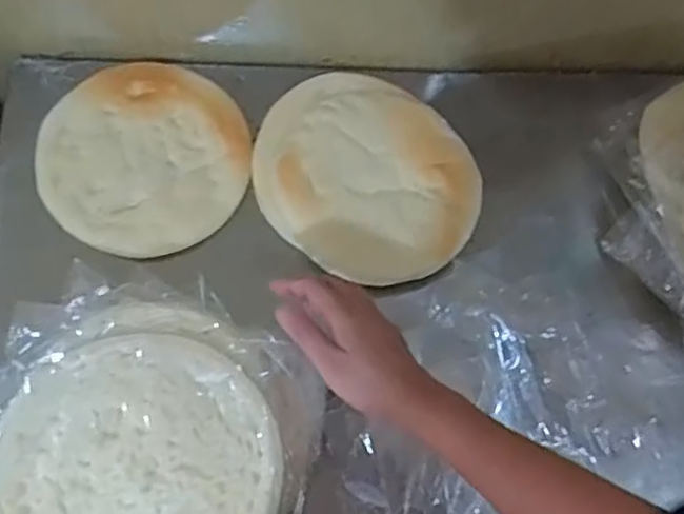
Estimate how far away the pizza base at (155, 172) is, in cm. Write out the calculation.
Edges: (33, 162), (250, 162)
True size ≈ 21.1 cm
Size in the image = 250 − 33 = 217 px
Focal length ≈ 710 px
Distance from the camera = focal length × true size / size in the image = 710 × 21.1 / 217 = 69.0 cm
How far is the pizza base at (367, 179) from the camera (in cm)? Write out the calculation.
Edges: (252, 179), (482, 179)
True size ≈ 22.6 cm
Size in the image = 482 − 252 = 230 px
Distance from the camera = focal length × true size / size in the image = 710 × 22.6 / 230 = 69.8 cm
